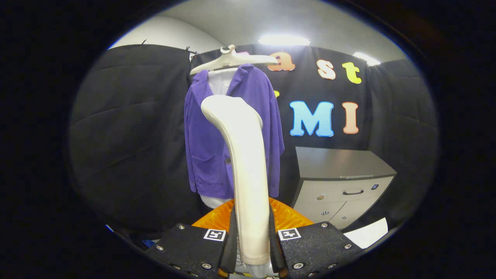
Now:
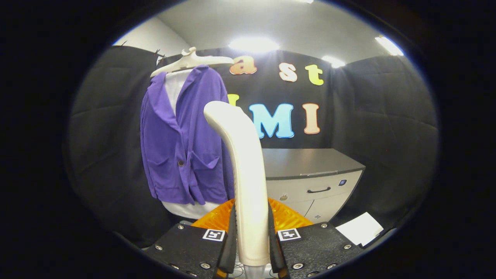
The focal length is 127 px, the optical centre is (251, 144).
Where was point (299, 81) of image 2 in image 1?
[338, 79]
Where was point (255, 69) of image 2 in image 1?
[294, 66]
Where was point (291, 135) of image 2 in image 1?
[331, 134]
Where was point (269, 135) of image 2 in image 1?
[309, 133]
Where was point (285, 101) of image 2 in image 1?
[325, 99]
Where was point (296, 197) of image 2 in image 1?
[332, 197]
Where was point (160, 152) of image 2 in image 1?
[206, 149]
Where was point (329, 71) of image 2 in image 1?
[365, 69]
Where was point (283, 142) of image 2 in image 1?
[322, 141]
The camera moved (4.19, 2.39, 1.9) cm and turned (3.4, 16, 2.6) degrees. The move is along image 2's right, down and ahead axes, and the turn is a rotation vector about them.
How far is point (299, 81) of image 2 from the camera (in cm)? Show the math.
In image 1: (338, 79)
Lens distortion: too large to triangulate
Depth by eye ≈ 90.0 cm
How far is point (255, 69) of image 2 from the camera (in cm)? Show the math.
In image 1: (294, 66)
Lens distortion: too large to triangulate
Depth by eye ≈ 86.9 cm
